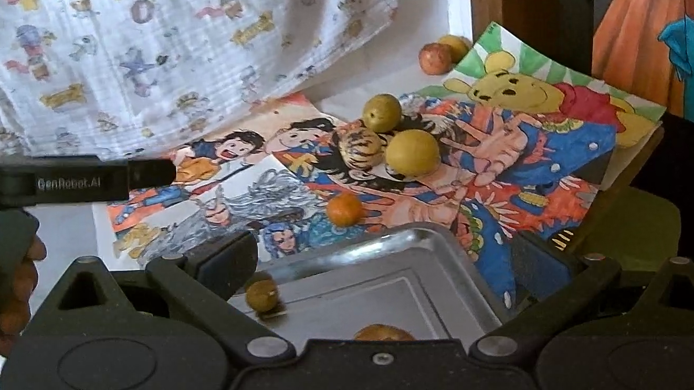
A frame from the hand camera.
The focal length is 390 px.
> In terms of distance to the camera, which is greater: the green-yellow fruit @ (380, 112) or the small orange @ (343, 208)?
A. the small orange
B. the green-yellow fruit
B
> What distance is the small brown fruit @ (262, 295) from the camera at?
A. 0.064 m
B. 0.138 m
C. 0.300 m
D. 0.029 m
C
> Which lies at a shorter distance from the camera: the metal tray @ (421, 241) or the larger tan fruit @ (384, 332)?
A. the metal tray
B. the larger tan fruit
B
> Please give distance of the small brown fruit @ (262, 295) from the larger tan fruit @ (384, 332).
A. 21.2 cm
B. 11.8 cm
B
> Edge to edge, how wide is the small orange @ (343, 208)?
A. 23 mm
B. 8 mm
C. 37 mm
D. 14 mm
C
